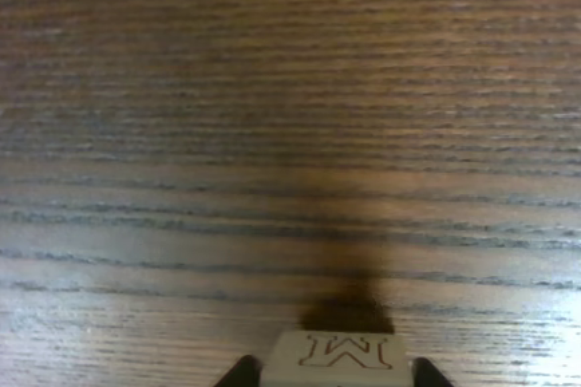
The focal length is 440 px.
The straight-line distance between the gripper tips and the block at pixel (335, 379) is 15 mm.
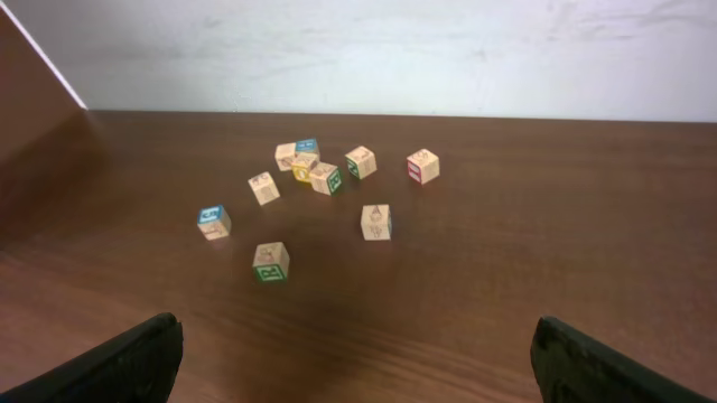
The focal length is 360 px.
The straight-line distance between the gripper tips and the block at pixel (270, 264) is 313 mm.
